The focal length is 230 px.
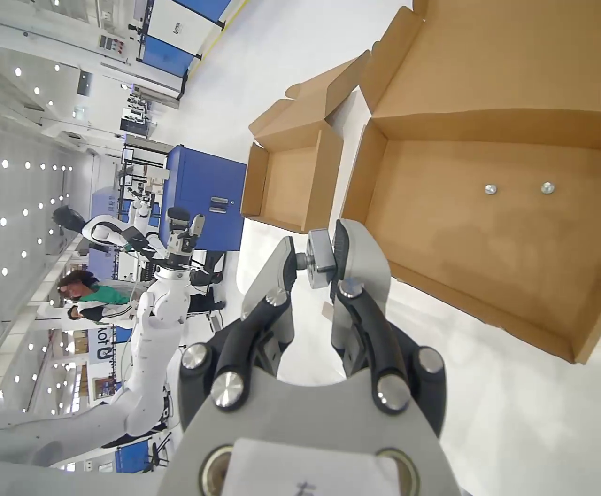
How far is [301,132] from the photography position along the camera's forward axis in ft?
1.71

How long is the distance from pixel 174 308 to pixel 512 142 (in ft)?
2.33

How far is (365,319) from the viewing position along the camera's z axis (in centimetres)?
7.8

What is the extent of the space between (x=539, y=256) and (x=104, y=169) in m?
5.88

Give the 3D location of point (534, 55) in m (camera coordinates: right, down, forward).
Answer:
(0.253, -0.202, 0.232)

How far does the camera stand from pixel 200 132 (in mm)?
3727

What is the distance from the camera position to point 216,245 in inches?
52.91

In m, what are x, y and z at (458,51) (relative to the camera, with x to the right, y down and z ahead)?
(0.205, -0.252, 0.298)

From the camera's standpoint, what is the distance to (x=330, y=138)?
46.6cm

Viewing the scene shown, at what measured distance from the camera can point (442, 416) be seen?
0.06 metres

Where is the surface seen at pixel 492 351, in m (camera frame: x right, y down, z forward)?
(0.234, 0.150, 0.277)

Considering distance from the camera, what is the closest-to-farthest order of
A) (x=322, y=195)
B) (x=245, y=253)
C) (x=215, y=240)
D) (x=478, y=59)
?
1. (x=478, y=59)
2. (x=322, y=195)
3. (x=245, y=253)
4. (x=215, y=240)

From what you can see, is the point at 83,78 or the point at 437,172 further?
the point at 83,78

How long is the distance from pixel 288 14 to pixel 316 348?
9.463ft

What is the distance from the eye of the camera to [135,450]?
2.90 m

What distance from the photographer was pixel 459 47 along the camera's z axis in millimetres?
299

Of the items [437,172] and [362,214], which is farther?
[362,214]

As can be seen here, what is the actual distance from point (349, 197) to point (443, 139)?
0.16 metres

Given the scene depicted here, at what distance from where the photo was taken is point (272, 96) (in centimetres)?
215.6

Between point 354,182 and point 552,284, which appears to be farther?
point 354,182

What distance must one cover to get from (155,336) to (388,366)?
0.64 metres

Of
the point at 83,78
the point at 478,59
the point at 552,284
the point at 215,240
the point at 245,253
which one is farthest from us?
the point at 83,78

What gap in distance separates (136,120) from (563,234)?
20.146 ft
